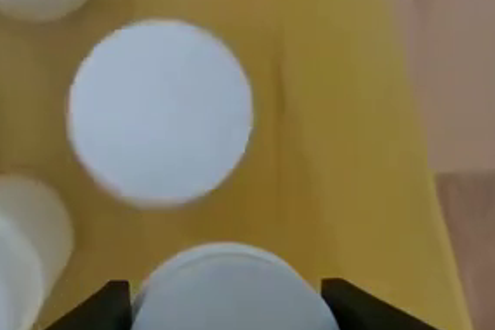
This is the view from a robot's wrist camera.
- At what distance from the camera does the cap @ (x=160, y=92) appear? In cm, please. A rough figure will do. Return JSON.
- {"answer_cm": 11}
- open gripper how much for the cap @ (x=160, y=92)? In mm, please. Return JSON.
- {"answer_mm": 35}
